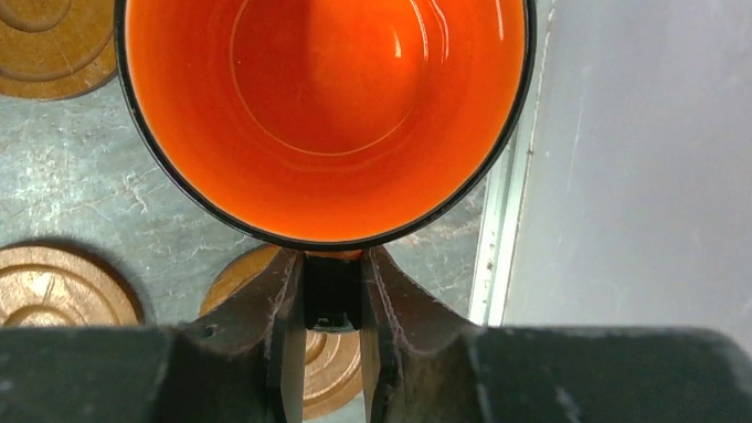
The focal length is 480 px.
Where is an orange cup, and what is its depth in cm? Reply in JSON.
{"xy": [326, 41], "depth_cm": 14.6}
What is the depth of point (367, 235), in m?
0.113
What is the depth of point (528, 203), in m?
0.328
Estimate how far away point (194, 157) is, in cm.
11.3
